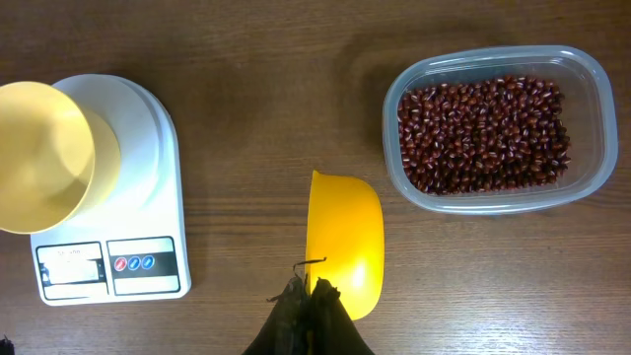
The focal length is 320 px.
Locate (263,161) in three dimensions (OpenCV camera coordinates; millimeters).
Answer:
(-49, -16, 322)

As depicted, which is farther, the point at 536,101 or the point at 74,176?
the point at 74,176

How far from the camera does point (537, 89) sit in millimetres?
260

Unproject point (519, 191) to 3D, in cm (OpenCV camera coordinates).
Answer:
(17.0, 1.2, 26.1)

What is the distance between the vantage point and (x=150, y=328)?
32.5 centimetres

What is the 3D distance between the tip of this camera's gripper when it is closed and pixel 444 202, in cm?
17.2

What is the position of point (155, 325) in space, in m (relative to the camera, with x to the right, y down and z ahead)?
(-0.161, 0.152, 0.325)

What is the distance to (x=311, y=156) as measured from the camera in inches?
12.54

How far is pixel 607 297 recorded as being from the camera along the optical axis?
29.2cm

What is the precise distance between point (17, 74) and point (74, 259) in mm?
217

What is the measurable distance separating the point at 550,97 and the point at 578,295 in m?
0.186

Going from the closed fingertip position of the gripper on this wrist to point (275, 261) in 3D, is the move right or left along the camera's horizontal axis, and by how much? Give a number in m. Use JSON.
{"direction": "left", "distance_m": 0.037}

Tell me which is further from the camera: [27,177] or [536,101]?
[27,177]

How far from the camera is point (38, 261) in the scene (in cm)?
31.4

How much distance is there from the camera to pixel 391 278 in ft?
1.009

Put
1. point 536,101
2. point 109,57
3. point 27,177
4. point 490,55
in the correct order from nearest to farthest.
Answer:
point 490,55 < point 536,101 < point 27,177 < point 109,57

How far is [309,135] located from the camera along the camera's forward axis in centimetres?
32.0

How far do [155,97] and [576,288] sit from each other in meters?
0.452

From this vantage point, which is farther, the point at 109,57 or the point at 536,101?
the point at 109,57

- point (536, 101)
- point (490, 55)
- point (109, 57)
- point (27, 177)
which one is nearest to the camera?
point (490, 55)

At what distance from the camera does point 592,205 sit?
296 mm

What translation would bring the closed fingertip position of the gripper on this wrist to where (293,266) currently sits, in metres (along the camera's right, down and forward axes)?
(-0.019, 0.054, 0.220)

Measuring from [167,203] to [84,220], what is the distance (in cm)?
7.6

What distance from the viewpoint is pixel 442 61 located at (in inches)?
9.38

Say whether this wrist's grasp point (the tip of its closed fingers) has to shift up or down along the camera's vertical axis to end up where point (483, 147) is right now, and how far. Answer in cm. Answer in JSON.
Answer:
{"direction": "up", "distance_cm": 5.9}

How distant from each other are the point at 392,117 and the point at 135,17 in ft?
0.976

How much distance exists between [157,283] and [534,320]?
360 millimetres
